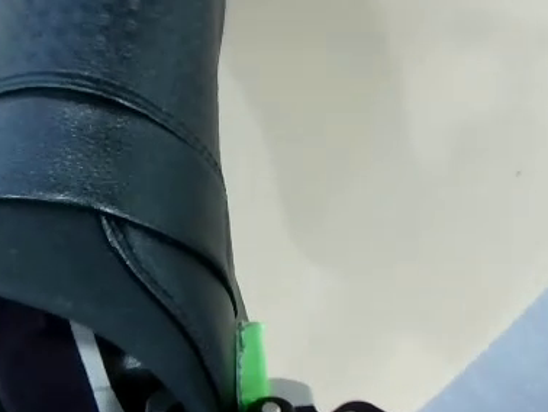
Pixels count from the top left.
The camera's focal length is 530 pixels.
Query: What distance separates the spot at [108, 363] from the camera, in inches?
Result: I'd estimate 4.4 inches.
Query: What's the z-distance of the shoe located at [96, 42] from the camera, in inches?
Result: Roughly 3.7 inches.
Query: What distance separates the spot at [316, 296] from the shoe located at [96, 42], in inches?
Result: My estimate is 13.2 inches.
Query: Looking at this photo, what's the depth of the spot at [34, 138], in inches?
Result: Approximately 3.3 inches.
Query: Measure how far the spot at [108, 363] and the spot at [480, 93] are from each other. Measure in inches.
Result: roughly 11.1 inches
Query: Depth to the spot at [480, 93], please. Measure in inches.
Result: About 12.3 inches from the camera.
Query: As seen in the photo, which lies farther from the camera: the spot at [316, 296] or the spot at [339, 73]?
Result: It would be the spot at [316, 296].
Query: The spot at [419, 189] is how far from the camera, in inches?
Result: It's roughly 13.8 inches from the lens.
